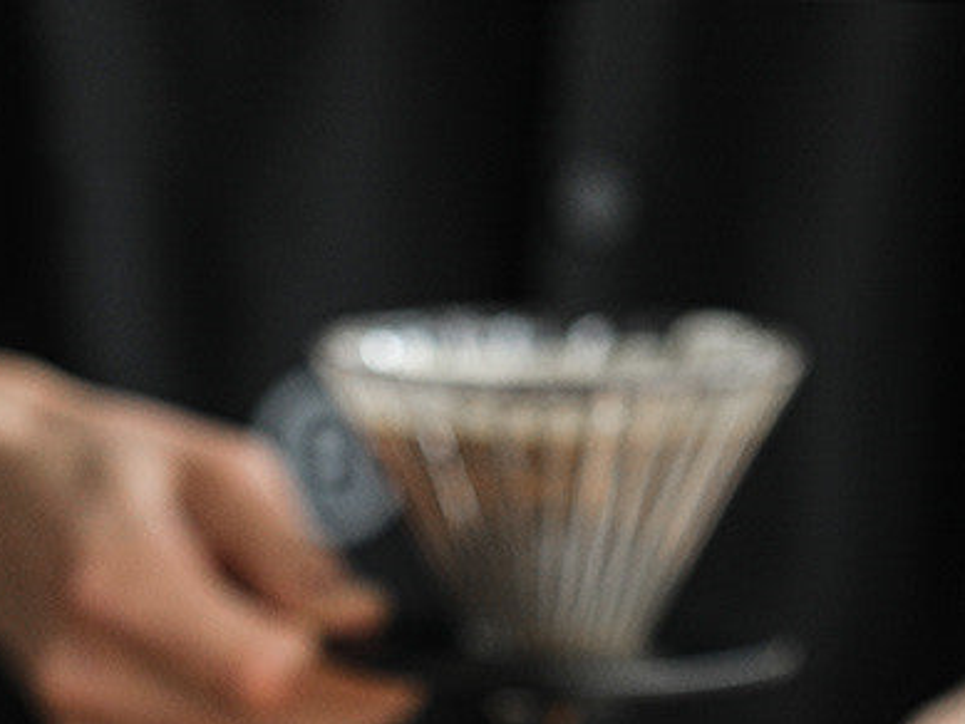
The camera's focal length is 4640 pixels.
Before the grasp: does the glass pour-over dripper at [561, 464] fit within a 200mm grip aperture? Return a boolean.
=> True
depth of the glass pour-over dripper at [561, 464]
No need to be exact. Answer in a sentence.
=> The camera is separated from the glass pour-over dripper at [561, 464] by 1199mm.
